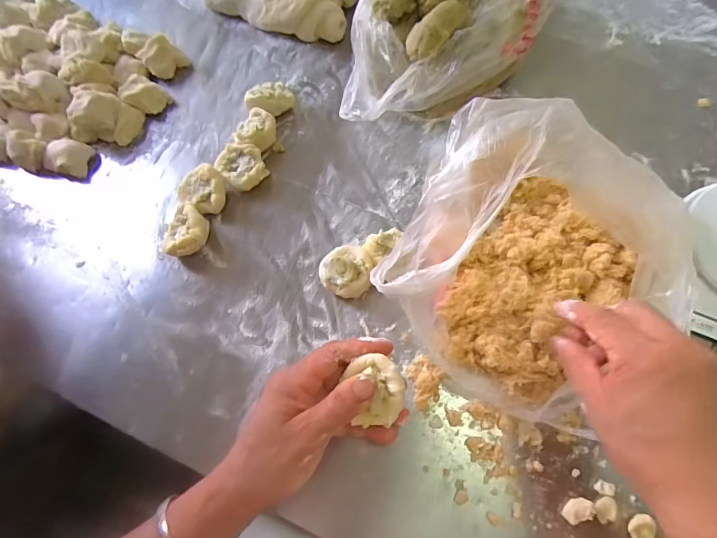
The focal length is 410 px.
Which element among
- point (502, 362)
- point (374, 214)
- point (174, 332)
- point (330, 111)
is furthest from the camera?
point (330, 111)

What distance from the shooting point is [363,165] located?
46.3 centimetres

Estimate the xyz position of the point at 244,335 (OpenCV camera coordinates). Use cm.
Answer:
(-10.9, 6.4, 39.3)

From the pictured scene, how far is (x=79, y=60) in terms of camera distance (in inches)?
18.19

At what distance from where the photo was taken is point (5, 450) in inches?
19.29

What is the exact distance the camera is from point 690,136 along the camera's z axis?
0.461m

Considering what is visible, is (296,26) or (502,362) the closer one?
(502,362)

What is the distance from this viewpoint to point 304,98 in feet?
1.619

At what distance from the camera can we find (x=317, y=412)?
29.5 centimetres

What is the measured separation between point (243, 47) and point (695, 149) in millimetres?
547

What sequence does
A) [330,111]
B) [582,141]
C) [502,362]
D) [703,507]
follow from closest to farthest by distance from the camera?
1. [703,507]
2. [582,141]
3. [502,362]
4. [330,111]

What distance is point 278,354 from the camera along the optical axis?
38.4 centimetres

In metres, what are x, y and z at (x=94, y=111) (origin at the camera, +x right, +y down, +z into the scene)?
(-0.287, -0.171, 0.449)

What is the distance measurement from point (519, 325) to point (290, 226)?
244mm

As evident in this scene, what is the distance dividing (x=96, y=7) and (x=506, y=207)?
60.9 centimetres

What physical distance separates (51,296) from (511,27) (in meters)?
0.538

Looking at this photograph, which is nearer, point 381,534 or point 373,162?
point 381,534

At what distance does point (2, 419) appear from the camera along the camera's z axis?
0.463m

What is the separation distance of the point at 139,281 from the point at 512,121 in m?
0.375

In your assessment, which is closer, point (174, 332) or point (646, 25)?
point (174, 332)

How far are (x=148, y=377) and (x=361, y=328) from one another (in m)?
0.199

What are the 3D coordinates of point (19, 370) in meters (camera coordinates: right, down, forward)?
(-0.381, 0.114, 0.464)

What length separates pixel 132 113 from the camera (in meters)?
0.479
